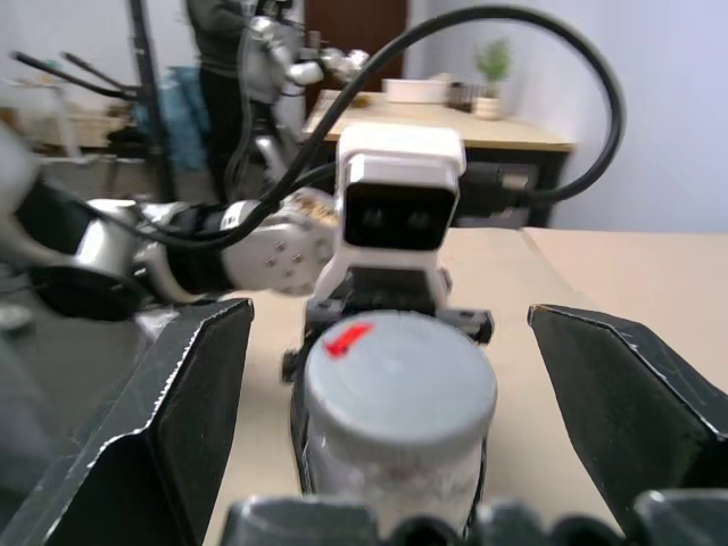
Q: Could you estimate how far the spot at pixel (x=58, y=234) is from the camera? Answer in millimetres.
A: approx. 266 mm
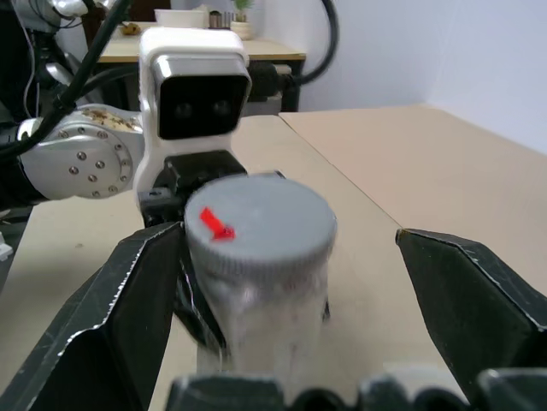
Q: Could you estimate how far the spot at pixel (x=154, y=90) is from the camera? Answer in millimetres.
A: approx. 137 mm
